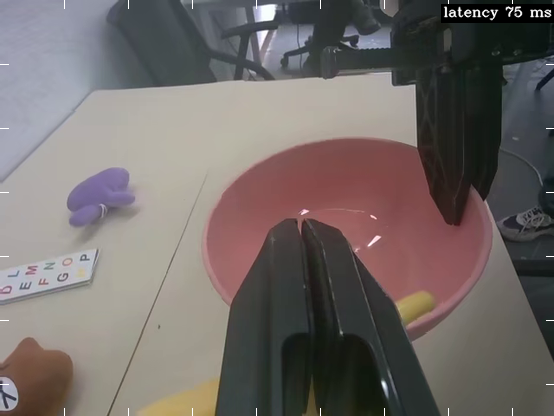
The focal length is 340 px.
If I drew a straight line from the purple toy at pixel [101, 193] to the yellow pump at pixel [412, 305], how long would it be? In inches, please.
Roughly 19.7 inches in a straight line.

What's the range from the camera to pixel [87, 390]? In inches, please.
About 13.2 inches from the camera.

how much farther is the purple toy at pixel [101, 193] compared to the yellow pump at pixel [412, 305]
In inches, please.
My estimate is 15.6 inches.

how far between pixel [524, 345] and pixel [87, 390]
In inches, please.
Straight line: 16.3 inches.

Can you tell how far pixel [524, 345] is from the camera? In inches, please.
Close to 11.9 inches.

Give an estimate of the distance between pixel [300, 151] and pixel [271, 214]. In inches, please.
Around 1.8 inches, point to point.

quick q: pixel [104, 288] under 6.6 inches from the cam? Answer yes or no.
No.

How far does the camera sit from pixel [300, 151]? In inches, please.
Somewhere near 8.7 inches.

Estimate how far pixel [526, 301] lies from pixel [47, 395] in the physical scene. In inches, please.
It comes to 18.3 inches.

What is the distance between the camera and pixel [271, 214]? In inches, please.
Approximately 8.5 inches.

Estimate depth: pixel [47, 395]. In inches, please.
Estimated at 12.3 inches.

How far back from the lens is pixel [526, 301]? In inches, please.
Around 13.0 inches.

